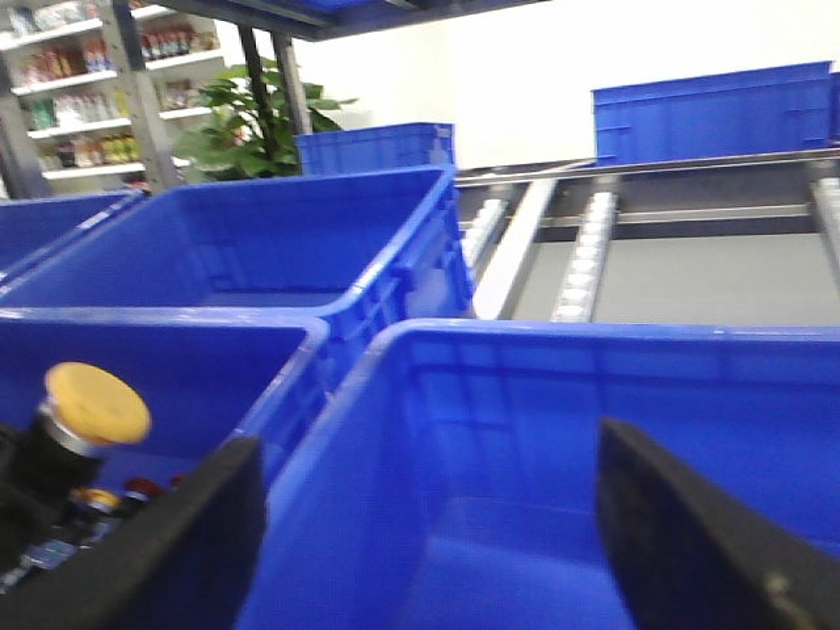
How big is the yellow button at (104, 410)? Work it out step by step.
True size: about 4.5 cm
Opposite edges: (48, 373), (143, 437)
Size in the image = sqrt((143 - 48)^2 + (437 - 373)^2) = 115 px
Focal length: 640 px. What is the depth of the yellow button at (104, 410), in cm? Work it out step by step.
Distance = focal length * true size / size in the image = 640 * 4.5 / 115 = 25.0 cm
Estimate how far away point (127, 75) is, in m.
1.13
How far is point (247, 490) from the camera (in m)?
0.11
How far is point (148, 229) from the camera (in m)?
0.82
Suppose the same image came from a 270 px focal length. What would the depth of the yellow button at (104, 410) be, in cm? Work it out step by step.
Distance = focal length * true size / size in the image = 270 * 4.5 / 115 = 10.6 cm
